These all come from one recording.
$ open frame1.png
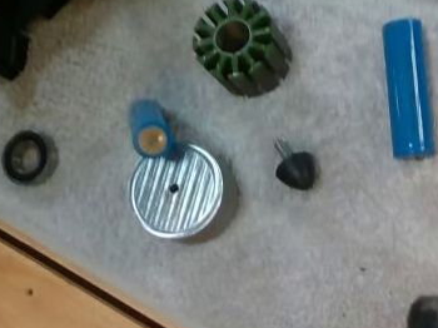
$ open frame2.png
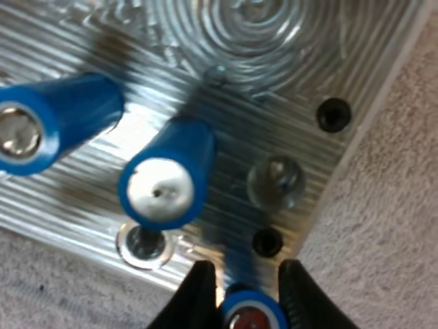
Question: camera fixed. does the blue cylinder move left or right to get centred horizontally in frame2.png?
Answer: right

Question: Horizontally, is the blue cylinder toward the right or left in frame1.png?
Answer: right

